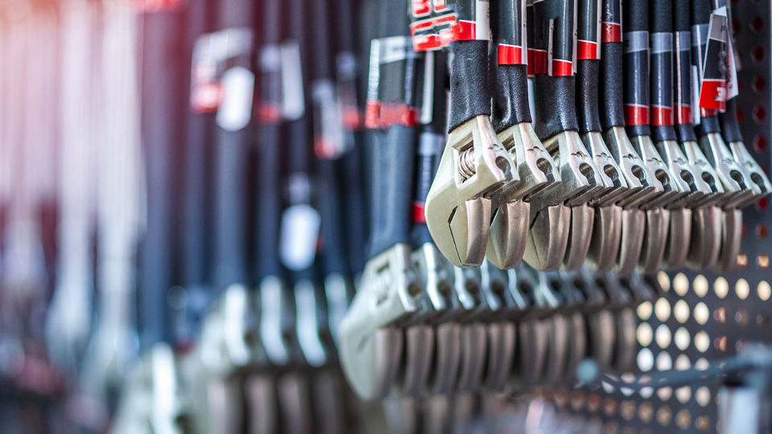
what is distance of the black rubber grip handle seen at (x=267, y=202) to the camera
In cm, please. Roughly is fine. 68 cm
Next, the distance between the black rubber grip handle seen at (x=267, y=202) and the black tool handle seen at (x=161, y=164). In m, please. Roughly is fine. 0.10 m
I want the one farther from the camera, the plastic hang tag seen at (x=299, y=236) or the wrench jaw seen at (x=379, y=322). the plastic hang tag
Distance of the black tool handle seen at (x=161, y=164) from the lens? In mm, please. 742 mm
